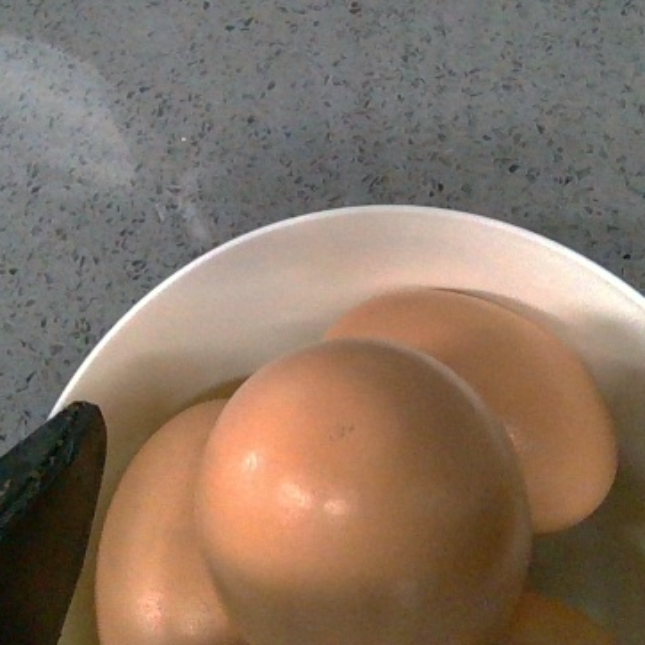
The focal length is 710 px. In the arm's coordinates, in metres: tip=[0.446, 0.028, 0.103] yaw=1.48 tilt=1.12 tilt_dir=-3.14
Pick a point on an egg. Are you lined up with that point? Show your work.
Egg: pixel (364, 512)
Going straight down, the gripper lands at: (375, 422)
Offset right in the picture: about 0.000 m
Offset up in the picture: about -0.018 m
Picture right, in the arm's axes = (cos(yaw), sin(yaw)) = (cos(1.48), sin(1.48)) = (0.091, 0.996)
Picture up, in the arm's axes = (-sin(yaw), cos(yaw)) = (-0.996, 0.091)
Move = offset right * picture right + offset up * picture up = 0.000 * (0.091, 0.996) + (-0.018) * (-0.996, 0.091) = (0.018, -0.002) m
New position = tip + move = (0.446, 0.028) + (0.018, -0.002) = (0.464, 0.026) m
Distance to move = sqrt(0.018^2 + (-0.002)^2) = 0.018 m
Lined up (within 0.02 m)? 0.018 < 0.02, so yes
